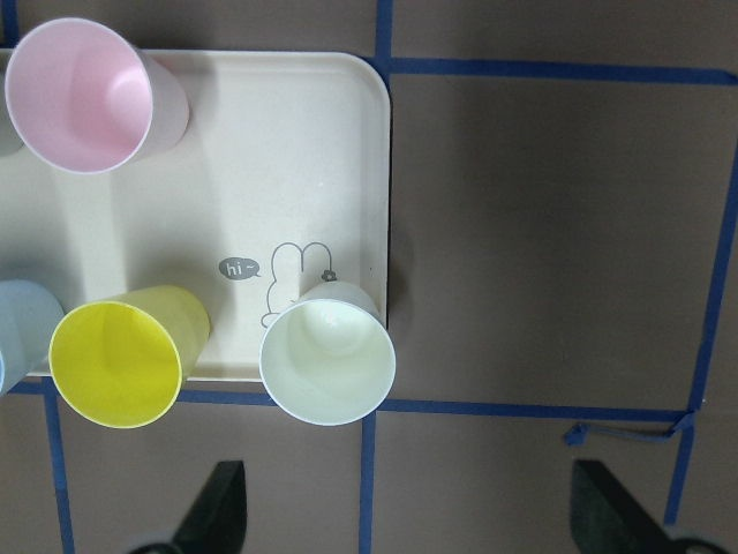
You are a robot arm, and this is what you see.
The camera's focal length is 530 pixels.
[request] Which direction, right or left, would you tug the pink cup at (93,104) to get it nearer the middle of the image?
[reply] right
[request] With a barrier placed midway between the white IKEA cup at (326,354) and the pink cup at (93,104), which side of it in the image, right or left, would the arm reach to grab the pink cup at (93,104)?
[reply] left
